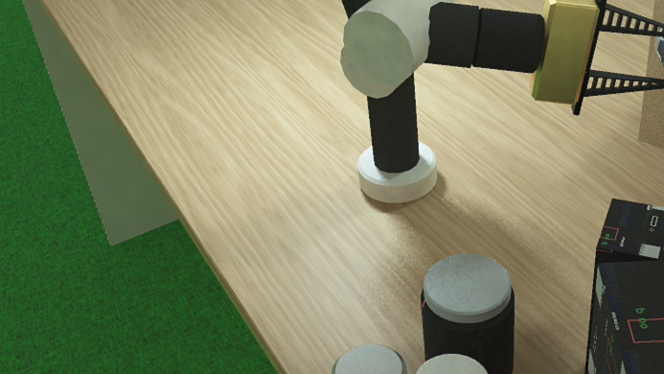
- Is the spot at pixel column 104, row 193 nearer the camera than the spot at pixel column 486, row 26, or is it the reverse?
- the spot at pixel column 486, row 26
- I need the actual distance from the jar @ column 470, row 314 to the spot at pixel column 420, row 70, not the on-screen one. Round it.
- 2 ft
- Which is at a greater distance from the camera, the spot at pixel column 420, row 70 or the spot at pixel column 591, row 370?
- the spot at pixel column 420, row 70
- The jar @ column 470, row 314: less than 1 ft from camera?
- no
- How far does the spot at pixel column 67, row 203 lie from the point of view of this shot? Round it.
- 9 ft
- Compared with the spot at pixel column 215, row 52, is the spot at pixel column 240, row 299 closer to the camera?
- yes
